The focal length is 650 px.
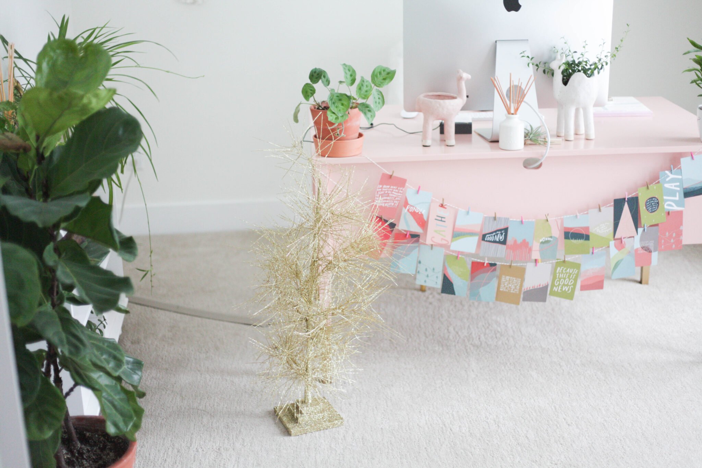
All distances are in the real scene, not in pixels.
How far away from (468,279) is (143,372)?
3.39 ft

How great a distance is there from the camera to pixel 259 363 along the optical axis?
204 centimetres

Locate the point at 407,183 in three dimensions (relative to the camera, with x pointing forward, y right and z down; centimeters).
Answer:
(191, 16, -15)

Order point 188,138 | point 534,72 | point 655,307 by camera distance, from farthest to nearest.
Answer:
point 188,138
point 655,307
point 534,72

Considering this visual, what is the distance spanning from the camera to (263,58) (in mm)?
3002

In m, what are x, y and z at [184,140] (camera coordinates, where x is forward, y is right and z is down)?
(3.09, -0.78, -0.44)

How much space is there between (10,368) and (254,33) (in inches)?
94.5

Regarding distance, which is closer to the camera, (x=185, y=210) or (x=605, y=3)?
(x=605, y=3)

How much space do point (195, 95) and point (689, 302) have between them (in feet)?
7.36

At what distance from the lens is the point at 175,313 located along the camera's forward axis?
241 cm

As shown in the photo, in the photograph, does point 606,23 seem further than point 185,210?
No

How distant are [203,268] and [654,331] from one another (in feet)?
5.80

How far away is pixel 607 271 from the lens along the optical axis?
2678 millimetres

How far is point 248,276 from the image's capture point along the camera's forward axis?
270 centimetres

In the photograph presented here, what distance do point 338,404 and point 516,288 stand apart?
64cm

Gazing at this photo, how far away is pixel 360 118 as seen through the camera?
6.74 ft

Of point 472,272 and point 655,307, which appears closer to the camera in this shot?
point 472,272

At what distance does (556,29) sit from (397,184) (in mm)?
666

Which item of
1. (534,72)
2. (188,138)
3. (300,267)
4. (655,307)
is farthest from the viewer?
(188,138)

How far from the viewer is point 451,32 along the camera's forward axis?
194 centimetres

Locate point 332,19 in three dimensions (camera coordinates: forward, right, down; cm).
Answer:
(298, -9, -98)

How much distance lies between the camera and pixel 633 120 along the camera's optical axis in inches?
84.9

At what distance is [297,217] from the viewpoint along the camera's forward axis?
3020 mm
